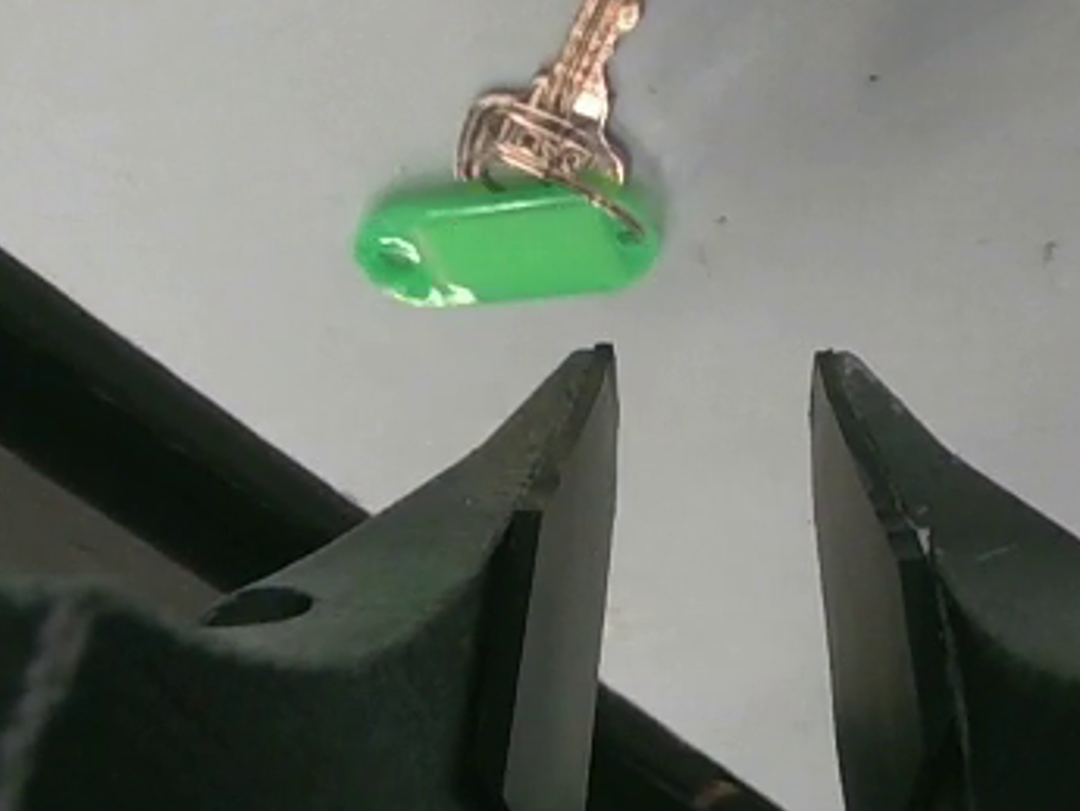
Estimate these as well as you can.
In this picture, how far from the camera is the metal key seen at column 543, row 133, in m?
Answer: ~0.186 m
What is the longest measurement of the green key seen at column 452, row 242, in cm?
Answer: ~4.9 cm
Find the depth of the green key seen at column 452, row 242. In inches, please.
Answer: ~7.7 in
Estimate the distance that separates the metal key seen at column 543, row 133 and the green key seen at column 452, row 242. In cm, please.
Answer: ~2.5 cm
